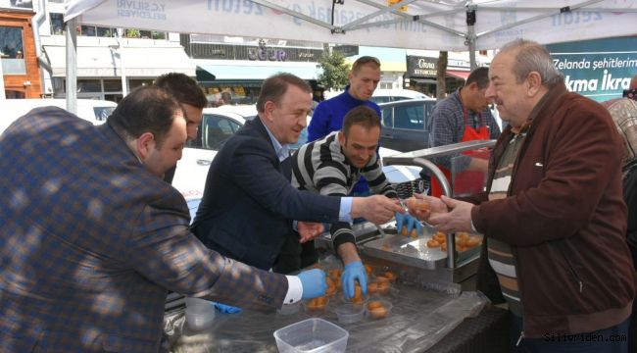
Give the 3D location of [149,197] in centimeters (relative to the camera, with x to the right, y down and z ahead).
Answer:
(-45, 6, 123)

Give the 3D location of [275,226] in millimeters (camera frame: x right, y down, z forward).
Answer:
(-199, 231, 2180)

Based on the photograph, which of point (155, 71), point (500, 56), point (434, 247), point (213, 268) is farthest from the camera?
point (155, 71)

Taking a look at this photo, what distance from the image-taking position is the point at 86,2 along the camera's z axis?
9.40 feet

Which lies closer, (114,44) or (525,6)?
(525,6)

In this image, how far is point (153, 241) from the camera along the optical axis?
1233 mm

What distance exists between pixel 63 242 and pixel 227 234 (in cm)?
94

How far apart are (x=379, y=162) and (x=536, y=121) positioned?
4.43ft

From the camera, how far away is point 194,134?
236 centimetres

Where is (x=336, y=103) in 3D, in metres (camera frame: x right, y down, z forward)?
(0.15, -0.62, 3.97)

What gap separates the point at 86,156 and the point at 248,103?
875 inches

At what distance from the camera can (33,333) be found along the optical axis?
48.5 inches

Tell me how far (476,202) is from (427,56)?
31.9 meters

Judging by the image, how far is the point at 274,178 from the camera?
203 cm

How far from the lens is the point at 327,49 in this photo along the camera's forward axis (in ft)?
84.2

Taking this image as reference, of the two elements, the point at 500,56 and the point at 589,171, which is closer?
the point at 589,171

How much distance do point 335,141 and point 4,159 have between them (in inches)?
63.6

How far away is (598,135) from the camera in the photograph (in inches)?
59.7

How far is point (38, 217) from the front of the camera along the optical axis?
1.21 m

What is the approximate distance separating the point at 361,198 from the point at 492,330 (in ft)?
2.59

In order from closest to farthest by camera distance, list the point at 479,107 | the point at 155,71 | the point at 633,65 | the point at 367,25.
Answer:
1. the point at 479,107
2. the point at 367,25
3. the point at 633,65
4. the point at 155,71

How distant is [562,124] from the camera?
158 cm

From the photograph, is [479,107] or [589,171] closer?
[589,171]
